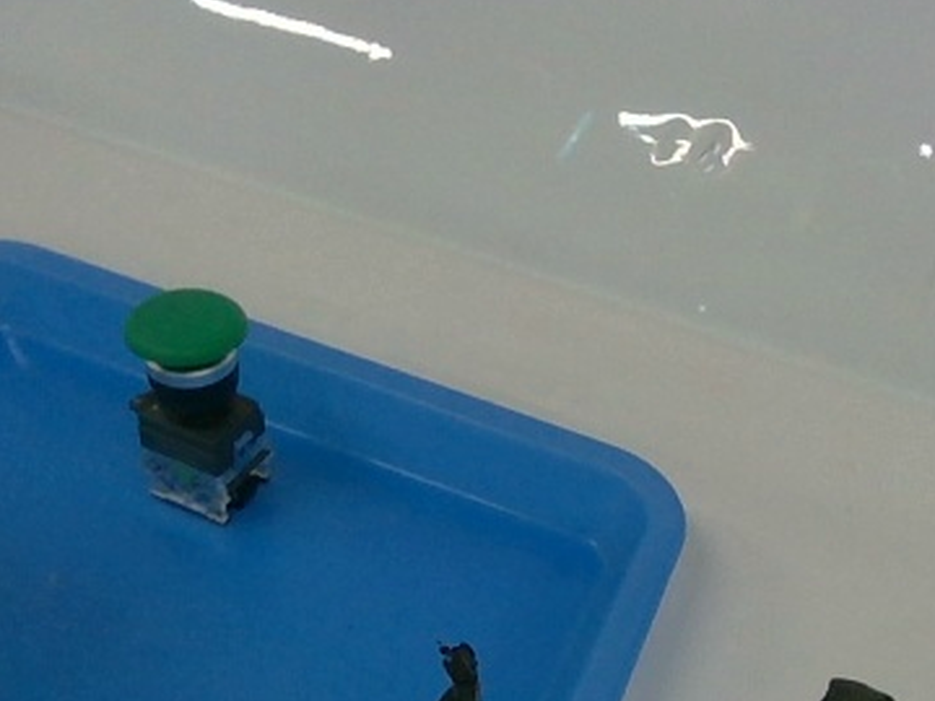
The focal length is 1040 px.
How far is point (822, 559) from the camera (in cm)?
40.0
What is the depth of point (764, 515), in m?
0.413
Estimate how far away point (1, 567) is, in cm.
34.4
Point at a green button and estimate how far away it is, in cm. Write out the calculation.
Position in the image: (185, 331)
Edge pixels: (125, 329), (248, 329)
Apparent span = 248 - 125 = 123 px
Actual span ≈ 3.7 cm
Distance from the camera = focal length * actual span / apparent span = 1040 * 3.7 / 123 = 31.3 cm
